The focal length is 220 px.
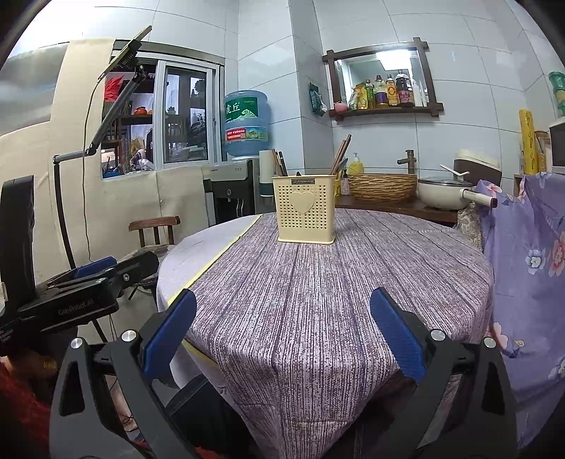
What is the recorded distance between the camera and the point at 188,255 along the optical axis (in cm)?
46.2

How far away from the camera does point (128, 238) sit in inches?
34.01

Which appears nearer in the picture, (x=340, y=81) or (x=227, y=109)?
(x=227, y=109)

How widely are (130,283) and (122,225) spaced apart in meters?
0.972

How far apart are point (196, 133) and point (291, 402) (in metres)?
1.407

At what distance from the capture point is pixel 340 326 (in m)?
0.218

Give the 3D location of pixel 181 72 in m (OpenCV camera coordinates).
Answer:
(-0.640, -0.977, 0.990)

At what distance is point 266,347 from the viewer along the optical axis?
7.64 inches

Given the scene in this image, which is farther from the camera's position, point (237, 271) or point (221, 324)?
point (237, 271)

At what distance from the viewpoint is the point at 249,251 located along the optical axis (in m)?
0.466

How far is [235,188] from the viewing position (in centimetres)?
111.8

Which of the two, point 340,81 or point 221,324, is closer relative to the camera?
point 221,324

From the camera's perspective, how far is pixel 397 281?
295 mm

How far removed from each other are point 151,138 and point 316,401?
4.530 ft

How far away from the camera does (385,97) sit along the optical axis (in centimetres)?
104.0

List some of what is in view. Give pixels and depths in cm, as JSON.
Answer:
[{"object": "purple striped cloth", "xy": [335, 282], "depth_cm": 31.6}, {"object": "pot", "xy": [445, 192], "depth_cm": 70.1}, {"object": "wicker basket", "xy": [382, 186], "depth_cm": 90.9}]

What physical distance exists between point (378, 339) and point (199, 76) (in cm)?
157.9

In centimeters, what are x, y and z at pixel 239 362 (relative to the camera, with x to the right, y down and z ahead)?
(-4.5, 14.0, 19.2)
